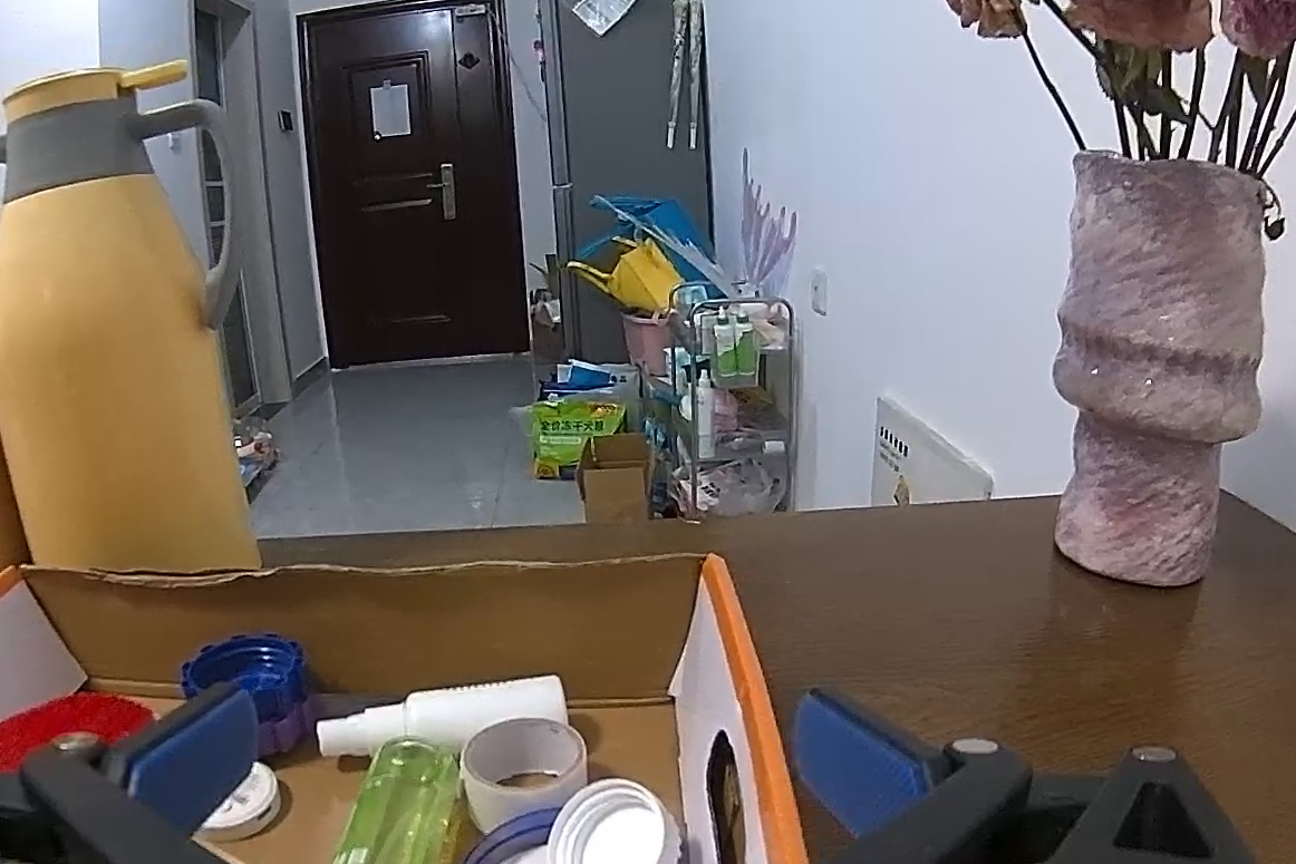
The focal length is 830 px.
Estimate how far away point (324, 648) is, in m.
0.344
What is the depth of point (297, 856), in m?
0.266
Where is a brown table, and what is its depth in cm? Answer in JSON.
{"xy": [1085, 697], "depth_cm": 30.5}
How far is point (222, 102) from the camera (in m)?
3.488
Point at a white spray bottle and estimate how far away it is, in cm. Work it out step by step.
Location: (461, 714)
Edge pixels: (317, 735), (565, 704)
Apparent size = sqrt((565 - 317)^2 + (735 - 704)^2) = 250 px
Real size ≈ 9.6 cm
Distance from the camera = focal length * real size / apparent size = 830 * 9.6 / 250 = 31.9 cm
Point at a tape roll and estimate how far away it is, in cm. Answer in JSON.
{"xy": [528, 764], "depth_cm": 29.1}
